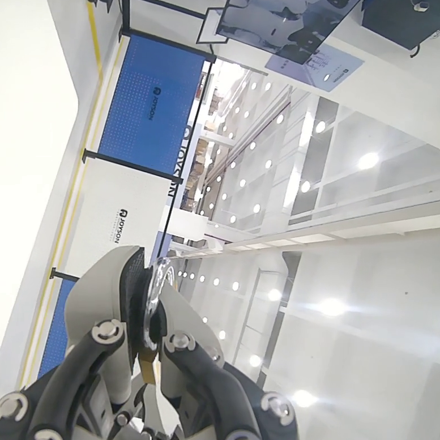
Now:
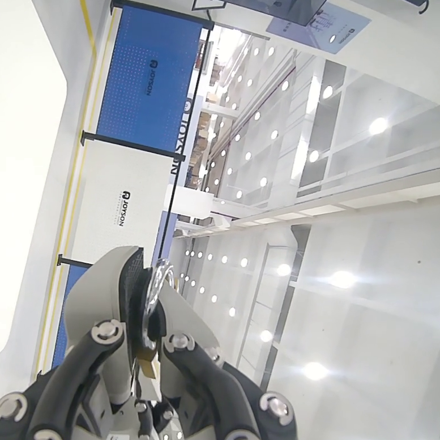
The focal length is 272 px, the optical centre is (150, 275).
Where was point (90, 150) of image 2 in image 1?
[90, 168]
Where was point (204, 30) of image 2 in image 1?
[206, 62]
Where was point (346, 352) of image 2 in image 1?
[335, 380]
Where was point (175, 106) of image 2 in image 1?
[175, 132]
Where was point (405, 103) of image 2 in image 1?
[394, 141]
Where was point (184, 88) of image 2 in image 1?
[184, 115]
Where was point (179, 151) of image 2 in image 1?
[177, 174]
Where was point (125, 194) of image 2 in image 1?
[122, 212]
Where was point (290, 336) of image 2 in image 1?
[279, 362]
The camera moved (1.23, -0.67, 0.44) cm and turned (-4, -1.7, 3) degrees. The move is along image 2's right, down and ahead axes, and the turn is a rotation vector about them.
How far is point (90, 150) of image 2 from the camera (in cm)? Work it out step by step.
Match in image 1: (90, 168)
Lens distortion: small
Without the rotation = (90, 168) rotated by (4, 1.7, -3) degrees = (91, 149)
Parallax in x = 91 - 90 = 1 px, too small to triangulate
Estimated depth ≈ 305.8 cm
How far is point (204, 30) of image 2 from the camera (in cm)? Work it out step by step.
Match in image 1: (206, 62)
Lens distortion: too large to triangulate
Estimated depth ≈ 270.1 cm
